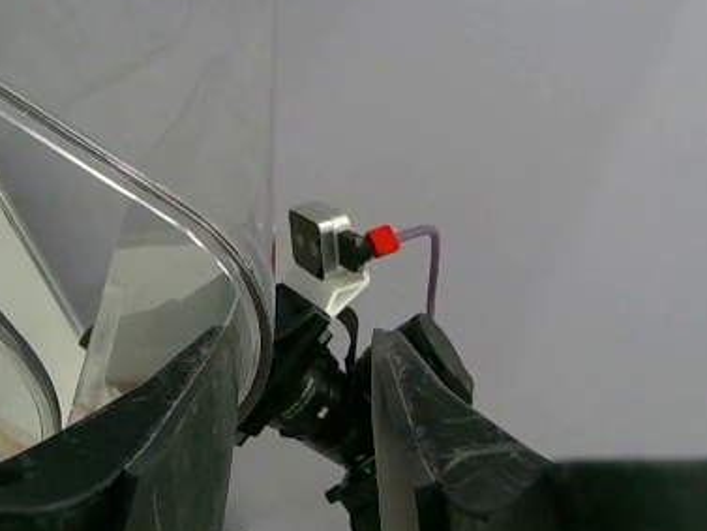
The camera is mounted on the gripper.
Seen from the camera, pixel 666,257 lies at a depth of 27.1 inches.
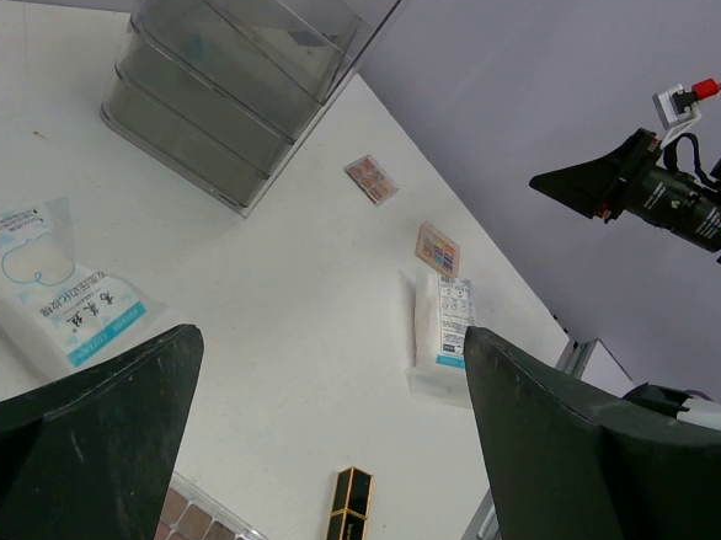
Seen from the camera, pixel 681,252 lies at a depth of 30.0 inches.
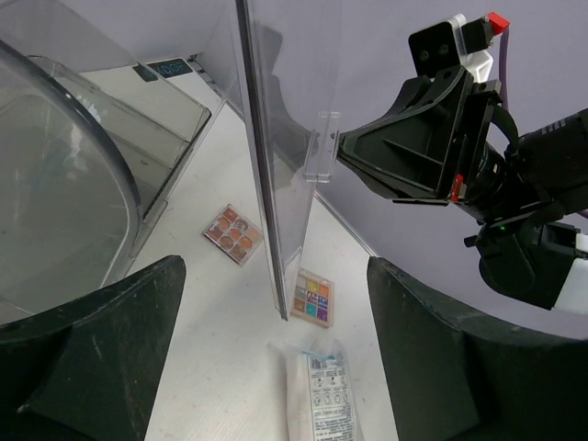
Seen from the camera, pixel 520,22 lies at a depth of 17.7 inches.
